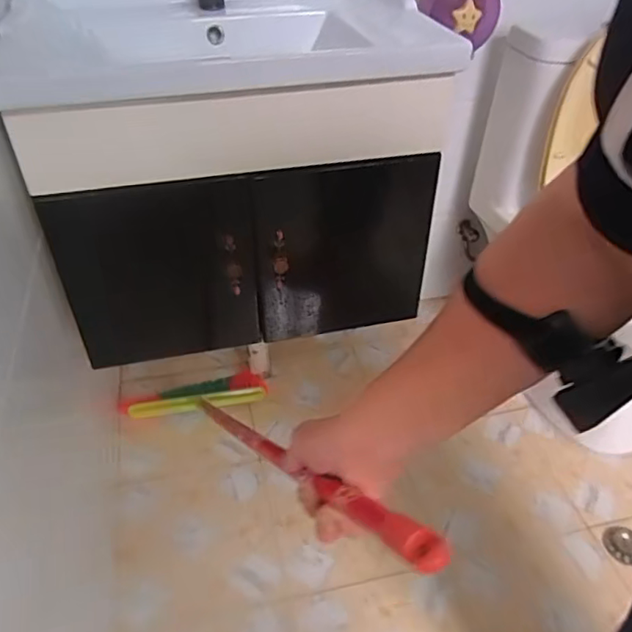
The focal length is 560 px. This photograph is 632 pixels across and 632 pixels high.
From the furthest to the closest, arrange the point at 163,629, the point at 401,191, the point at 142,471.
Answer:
1. the point at 401,191
2. the point at 142,471
3. the point at 163,629

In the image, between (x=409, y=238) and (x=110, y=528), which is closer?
(x=110, y=528)

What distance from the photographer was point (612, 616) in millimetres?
969

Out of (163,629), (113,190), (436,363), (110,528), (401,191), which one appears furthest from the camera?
(401,191)

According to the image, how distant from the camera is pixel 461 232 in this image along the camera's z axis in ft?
4.848

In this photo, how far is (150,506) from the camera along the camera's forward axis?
3.517ft

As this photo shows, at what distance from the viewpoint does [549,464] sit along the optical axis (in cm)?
118.4

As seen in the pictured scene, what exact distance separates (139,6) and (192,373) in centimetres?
82.2

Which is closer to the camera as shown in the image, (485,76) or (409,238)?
(485,76)

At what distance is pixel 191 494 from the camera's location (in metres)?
1.108

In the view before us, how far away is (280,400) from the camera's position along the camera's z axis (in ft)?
4.527

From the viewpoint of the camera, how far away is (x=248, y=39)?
0.949m

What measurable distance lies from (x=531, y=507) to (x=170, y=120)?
960 millimetres

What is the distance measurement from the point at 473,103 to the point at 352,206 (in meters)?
0.380

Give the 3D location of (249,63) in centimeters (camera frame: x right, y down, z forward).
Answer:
(-8.0, -30.4, 66.4)

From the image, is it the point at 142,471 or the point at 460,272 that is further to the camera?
the point at 460,272

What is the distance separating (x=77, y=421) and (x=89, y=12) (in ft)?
2.436

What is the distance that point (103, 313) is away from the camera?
0.918 meters

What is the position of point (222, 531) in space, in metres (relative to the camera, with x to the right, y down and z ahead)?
(-0.179, 0.410, 1.063)

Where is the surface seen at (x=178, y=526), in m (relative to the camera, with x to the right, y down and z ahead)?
(-0.261, 0.399, 1.058)

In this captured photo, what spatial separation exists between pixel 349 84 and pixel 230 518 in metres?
0.811

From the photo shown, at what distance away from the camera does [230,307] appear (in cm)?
96.6

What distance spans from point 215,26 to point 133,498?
870 millimetres
